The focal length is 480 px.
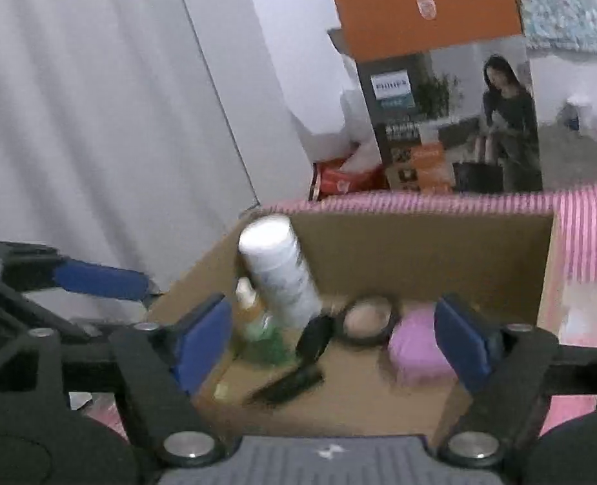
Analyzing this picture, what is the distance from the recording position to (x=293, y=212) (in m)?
0.482

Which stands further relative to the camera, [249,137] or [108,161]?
[249,137]

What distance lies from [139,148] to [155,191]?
0.141m

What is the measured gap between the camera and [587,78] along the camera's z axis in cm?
145.8

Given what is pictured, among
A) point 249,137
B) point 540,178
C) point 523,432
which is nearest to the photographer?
point 523,432

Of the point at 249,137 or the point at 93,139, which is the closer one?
the point at 93,139

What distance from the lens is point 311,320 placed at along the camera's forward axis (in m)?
0.480

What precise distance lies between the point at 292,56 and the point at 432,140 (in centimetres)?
60.6

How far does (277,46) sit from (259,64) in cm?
8.6

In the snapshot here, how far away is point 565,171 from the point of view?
1.356 meters

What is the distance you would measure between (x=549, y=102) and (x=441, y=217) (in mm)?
1529

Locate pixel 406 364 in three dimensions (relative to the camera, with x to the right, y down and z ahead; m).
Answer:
(0.089, 0.104, 0.392)

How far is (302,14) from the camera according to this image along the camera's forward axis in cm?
157.9

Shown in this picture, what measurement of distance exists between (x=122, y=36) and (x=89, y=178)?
44.4cm

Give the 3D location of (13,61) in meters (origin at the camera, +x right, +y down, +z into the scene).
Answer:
(-0.756, -0.452, 1.041)

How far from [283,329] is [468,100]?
889 millimetres

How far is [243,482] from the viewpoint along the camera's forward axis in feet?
0.184

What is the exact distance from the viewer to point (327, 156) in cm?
171.1

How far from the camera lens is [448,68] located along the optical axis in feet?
3.570

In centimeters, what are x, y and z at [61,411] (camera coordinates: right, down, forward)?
(-3.6, 2.6, 6.3)

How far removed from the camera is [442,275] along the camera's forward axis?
434 millimetres

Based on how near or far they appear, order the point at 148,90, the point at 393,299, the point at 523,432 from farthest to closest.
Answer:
1. the point at 148,90
2. the point at 393,299
3. the point at 523,432
